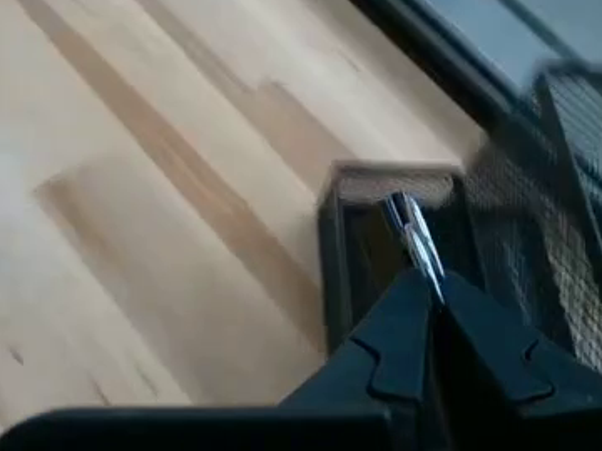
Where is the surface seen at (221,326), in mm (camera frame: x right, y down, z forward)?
(-29, 38, 213)

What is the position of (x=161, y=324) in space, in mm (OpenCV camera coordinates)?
(-50, 36, 210)

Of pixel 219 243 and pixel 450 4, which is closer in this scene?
pixel 219 243

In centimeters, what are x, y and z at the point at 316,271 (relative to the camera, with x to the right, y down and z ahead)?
(0.7, 1.9, 22.9)

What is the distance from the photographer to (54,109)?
24.0cm

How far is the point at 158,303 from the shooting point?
21.3 cm

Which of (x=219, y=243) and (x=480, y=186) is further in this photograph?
(x=219, y=243)

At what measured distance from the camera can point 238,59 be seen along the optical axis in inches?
10.57

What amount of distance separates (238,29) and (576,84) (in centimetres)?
17.5

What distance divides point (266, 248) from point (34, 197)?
89 millimetres

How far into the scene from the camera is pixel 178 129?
9.69 inches

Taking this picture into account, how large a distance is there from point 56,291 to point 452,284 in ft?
0.53

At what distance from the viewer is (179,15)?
27.4 cm

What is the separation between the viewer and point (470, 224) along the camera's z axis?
0.20 metres

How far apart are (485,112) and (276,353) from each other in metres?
0.16

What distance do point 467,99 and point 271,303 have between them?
0.486 feet

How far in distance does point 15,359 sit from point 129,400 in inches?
1.53

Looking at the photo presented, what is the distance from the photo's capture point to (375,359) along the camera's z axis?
6.8cm

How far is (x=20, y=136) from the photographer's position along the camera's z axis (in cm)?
23.2

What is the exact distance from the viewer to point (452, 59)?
27.2cm

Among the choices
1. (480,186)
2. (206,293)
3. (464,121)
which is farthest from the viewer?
(464,121)

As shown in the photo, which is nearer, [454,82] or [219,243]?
[219,243]

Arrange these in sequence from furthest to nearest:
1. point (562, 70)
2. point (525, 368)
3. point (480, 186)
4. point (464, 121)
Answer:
point (464, 121) → point (480, 186) → point (562, 70) → point (525, 368)
